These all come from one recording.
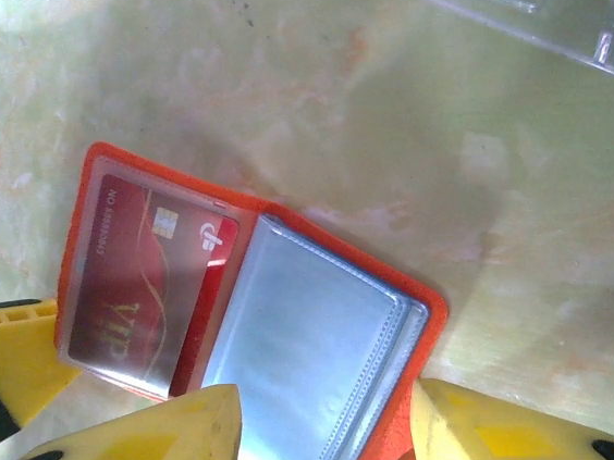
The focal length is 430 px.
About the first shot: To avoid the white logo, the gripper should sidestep right.
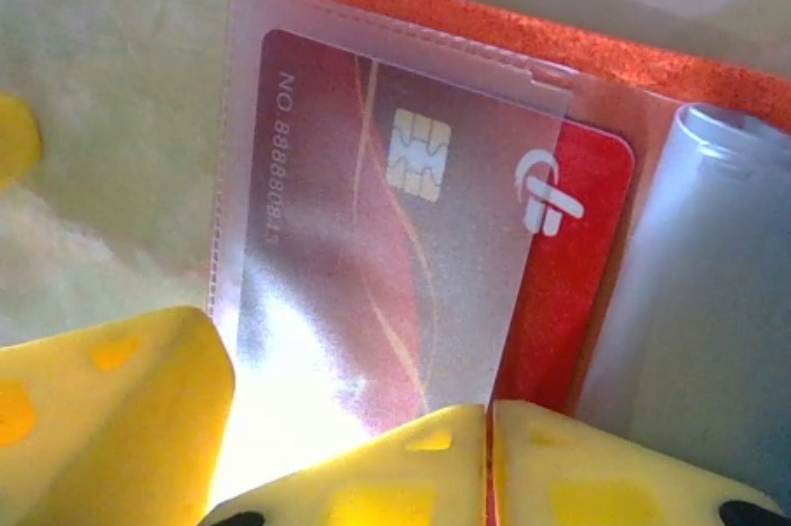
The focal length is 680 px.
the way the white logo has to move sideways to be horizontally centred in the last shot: left.
